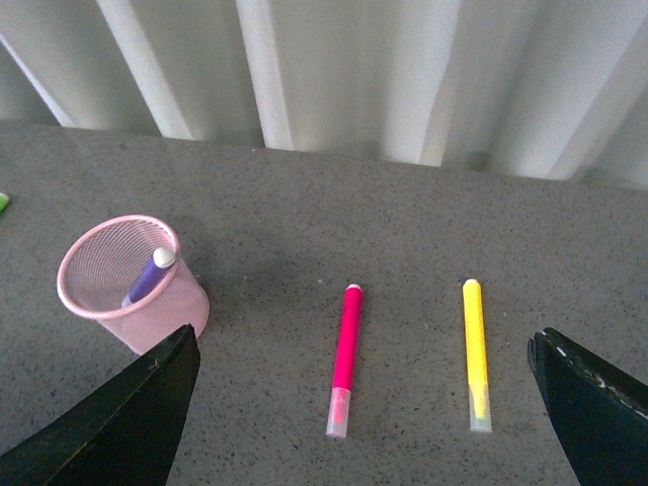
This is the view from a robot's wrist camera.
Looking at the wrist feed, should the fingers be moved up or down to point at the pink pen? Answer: down
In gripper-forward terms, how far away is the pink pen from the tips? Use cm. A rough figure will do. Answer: 16 centimetres
